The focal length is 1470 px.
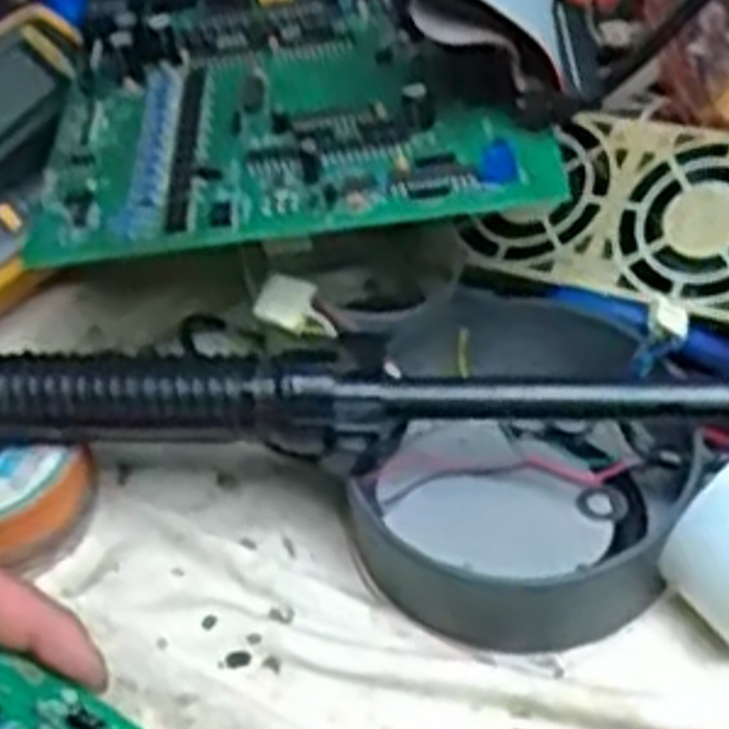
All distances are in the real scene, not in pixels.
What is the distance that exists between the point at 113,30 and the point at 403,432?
0.17m

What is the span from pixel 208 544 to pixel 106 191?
115 millimetres

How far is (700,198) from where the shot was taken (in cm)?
48.5

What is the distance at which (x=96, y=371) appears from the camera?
442mm

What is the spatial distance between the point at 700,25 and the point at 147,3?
0.629ft

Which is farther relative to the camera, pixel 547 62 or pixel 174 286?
pixel 174 286

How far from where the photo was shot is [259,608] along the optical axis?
0.45m

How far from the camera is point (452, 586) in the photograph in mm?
439

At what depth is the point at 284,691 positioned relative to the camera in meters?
0.43

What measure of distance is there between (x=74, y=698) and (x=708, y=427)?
0.20 meters

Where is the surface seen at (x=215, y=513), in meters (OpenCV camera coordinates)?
(-0.048, 0.048, 0.474)

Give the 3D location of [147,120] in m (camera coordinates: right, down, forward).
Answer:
(-0.072, -0.081, 0.481)

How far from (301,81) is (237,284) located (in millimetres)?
78

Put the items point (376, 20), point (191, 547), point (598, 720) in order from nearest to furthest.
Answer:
point (598, 720)
point (191, 547)
point (376, 20)

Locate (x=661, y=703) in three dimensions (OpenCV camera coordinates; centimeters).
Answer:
(8.5, 9.7, 42.3)

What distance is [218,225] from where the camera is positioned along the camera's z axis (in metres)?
0.42

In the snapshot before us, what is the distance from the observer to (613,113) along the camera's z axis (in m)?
0.52

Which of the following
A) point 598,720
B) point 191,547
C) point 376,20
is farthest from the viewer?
point 376,20

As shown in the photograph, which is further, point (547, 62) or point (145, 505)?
point (145, 505)

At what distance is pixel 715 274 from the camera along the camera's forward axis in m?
0.47

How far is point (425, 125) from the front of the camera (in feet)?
1.48

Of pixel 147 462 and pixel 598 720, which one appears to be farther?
pixel 147 462

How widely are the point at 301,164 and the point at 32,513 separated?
13.2cm
